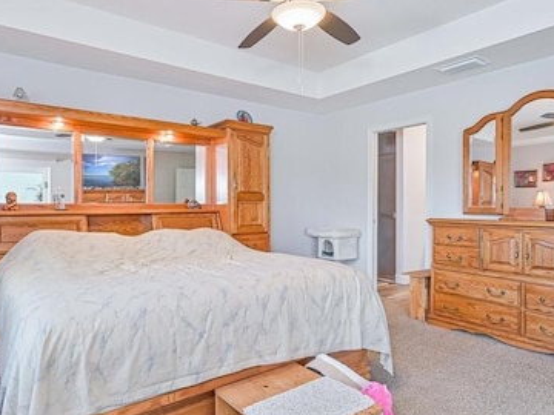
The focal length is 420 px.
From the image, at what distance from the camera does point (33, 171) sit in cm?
366

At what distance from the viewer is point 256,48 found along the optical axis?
4220 mm

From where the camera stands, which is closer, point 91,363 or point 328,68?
point 91,363

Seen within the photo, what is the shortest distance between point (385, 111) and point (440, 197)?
130 cm

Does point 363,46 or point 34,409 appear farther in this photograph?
point 363,46

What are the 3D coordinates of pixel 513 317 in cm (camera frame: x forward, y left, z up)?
(342, -197, -92)

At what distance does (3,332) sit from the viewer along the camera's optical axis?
80.0 inches

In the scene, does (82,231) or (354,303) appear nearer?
(354,303)

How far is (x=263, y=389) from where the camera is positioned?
1.95 m

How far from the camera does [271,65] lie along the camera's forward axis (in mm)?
4549

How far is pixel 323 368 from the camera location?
2255 millimetres

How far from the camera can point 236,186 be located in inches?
172

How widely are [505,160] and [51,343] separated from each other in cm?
380

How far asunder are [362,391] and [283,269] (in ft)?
2.76

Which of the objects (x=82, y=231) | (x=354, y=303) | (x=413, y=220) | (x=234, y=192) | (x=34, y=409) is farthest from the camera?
(x=413, y=220)

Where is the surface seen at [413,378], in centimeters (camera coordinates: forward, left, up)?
(282, -93, -117)

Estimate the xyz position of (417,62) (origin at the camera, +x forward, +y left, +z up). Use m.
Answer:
(3.85, -1.32, 1.36)

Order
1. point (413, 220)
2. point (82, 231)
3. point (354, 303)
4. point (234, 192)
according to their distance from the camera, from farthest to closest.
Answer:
point (413, 220) > point (234, 192) > point (82, 231) > point (354, 303)

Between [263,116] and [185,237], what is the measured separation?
226cm

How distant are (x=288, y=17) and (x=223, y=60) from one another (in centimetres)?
181

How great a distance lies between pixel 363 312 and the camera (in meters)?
2.65

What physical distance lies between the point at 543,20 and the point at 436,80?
129 cm

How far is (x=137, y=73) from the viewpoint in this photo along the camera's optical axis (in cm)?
403
